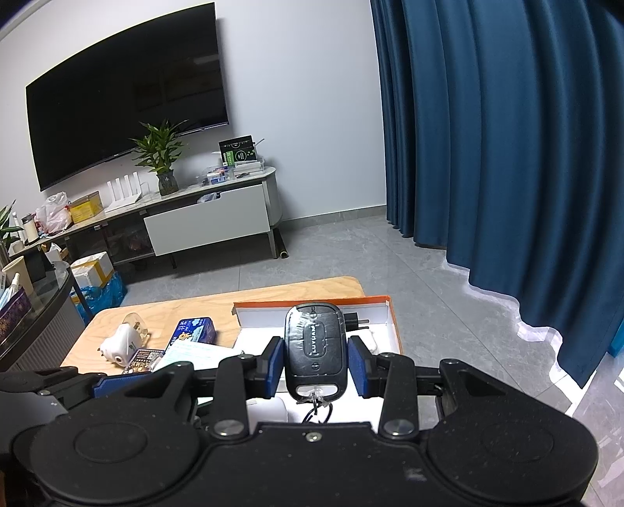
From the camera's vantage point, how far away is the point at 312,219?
75.60 inches

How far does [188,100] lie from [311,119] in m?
0.744

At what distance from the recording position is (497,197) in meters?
0.890

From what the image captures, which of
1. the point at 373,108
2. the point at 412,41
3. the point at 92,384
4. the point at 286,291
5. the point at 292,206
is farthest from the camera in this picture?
the point at 292,206

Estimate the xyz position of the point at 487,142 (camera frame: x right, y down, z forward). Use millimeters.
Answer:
(631, -477, 837)

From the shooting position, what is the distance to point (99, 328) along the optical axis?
0.494 meters

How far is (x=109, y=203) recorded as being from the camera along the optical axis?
151.1 centimetres

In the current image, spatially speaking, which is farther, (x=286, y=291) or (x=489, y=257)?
(x=489, y=257)

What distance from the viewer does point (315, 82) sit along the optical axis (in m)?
1.455

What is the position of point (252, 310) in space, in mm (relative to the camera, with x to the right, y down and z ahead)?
(-94, 55, 441)

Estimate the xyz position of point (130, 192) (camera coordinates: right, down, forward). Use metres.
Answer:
(-1.149, -0.514, 1.507)

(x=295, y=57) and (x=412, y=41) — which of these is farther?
(x=295, y=57)

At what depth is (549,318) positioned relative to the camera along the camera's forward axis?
78.1 cm

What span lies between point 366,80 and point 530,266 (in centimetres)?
139.4

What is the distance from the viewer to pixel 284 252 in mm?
1582

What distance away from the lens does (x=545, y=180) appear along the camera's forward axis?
68.1 centimetres

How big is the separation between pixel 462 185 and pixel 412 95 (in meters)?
0.578

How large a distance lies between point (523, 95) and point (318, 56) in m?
1.218

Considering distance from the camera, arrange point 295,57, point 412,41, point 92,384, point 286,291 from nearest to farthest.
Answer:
point 92,384, point 286,291, point 412,41, point 295,57

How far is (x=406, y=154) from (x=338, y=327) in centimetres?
151.3

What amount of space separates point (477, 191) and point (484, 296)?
0.445 m

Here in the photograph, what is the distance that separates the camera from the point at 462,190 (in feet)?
3.672
